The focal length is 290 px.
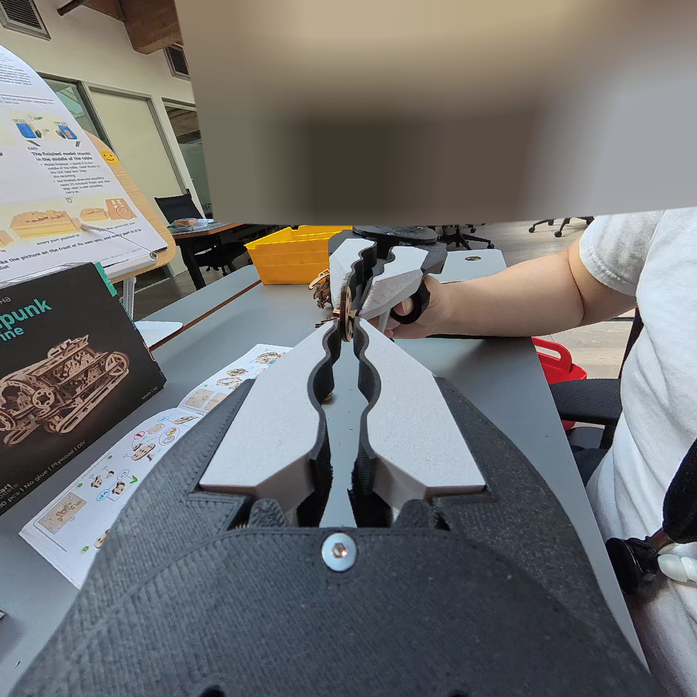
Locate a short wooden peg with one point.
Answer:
(352, 312)

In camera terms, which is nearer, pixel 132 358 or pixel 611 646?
pixel 611 646

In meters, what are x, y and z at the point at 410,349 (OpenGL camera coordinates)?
(0.082, -0.002, -0.387)

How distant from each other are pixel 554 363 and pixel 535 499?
1.259 metres

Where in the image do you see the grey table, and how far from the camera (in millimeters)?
[233, 320], 570 millimeters

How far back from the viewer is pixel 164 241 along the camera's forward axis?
21.12 inches

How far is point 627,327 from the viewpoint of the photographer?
5.379 feet

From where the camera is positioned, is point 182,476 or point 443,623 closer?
point 443,623

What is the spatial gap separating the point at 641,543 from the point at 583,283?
0.261 meters

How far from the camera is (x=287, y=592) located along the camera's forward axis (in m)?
0.045

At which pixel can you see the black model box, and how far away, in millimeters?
[64,377], 291 millimeters

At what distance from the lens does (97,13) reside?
3605mm

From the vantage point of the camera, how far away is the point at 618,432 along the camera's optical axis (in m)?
0.247

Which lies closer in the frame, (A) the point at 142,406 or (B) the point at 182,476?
(B) the point at 182,476

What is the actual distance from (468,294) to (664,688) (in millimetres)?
309

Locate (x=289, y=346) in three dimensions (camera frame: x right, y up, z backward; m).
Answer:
(-0.090, 0.004, -0.445)

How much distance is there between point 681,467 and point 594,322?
25.8cm

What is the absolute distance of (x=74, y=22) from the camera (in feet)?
11.104

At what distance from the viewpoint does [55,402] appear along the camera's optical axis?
0.286m

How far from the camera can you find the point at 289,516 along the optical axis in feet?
0.257
